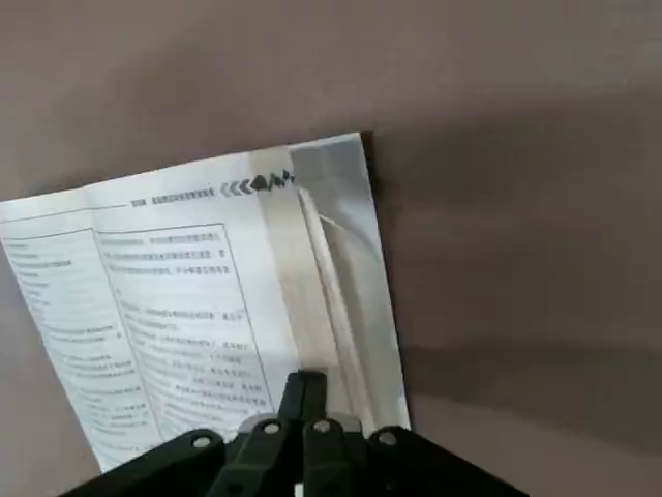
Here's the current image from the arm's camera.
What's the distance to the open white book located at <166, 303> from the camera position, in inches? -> 7.9 inches
